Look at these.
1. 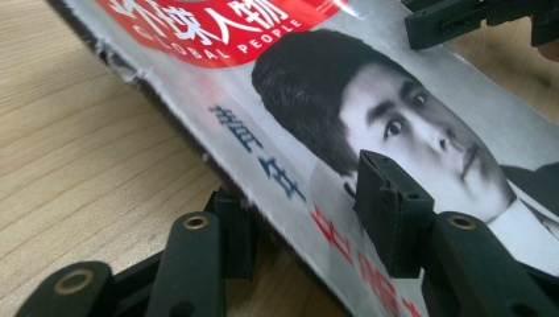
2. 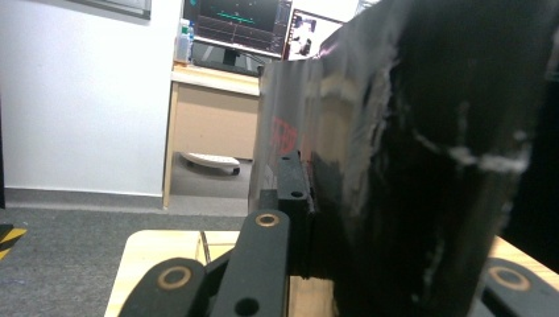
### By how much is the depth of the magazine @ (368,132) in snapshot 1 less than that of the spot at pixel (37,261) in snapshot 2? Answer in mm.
932 millimetres

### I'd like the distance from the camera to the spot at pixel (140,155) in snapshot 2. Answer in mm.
1418 millimetres

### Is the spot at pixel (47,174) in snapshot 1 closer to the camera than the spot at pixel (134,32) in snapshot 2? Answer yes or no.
yes

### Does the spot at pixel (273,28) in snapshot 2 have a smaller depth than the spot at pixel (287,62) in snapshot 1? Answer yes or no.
no

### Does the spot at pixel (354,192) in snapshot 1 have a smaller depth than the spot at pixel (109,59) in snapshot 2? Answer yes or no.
yes

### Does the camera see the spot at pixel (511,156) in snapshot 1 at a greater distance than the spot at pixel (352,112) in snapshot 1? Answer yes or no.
yes

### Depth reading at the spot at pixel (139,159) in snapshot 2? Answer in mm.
1425 millimetres

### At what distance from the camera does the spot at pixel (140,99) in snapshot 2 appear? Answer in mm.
1322 millimetres

